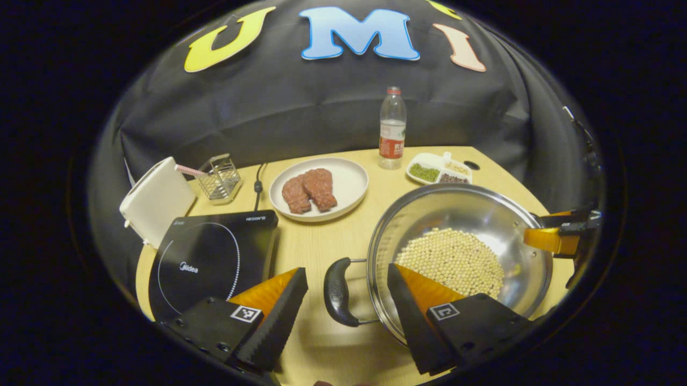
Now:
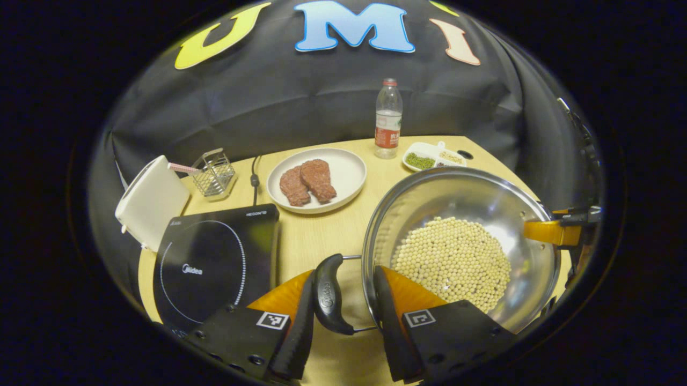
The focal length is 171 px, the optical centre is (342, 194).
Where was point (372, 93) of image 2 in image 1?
[377, 102]
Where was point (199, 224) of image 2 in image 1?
[201, 225]
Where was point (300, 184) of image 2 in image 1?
[302, 192]
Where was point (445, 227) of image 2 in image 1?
[442, 237]
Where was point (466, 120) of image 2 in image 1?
[473, 130]
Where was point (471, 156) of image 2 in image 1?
[478, 167]
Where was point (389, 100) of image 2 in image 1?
[393, 109]
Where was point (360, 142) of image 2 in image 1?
[364, 152]
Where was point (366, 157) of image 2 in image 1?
[370, 167]
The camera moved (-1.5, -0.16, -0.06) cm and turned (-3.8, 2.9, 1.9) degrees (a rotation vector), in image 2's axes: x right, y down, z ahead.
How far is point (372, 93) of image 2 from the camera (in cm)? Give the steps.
Same point in image 1: (377, 102)
Lens distortion: too large to triangulate
Estimated depth ≈ 40.3 cm
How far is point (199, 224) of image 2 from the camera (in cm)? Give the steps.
Same point in image 1: (201, 225)
Lens distortion: too large to triangulate
Estimated depth ≈ 22.7 cm
